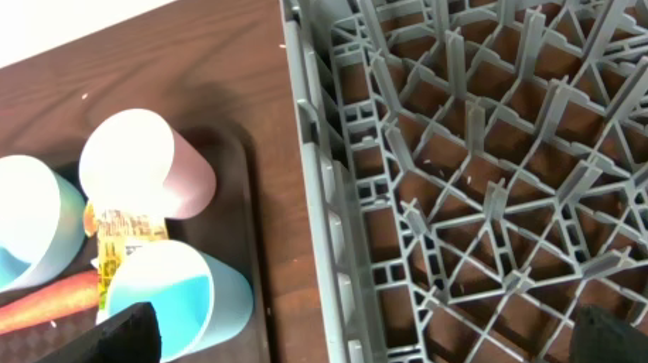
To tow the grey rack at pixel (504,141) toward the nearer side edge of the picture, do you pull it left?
no
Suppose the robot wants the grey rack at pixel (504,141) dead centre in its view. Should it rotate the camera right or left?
right
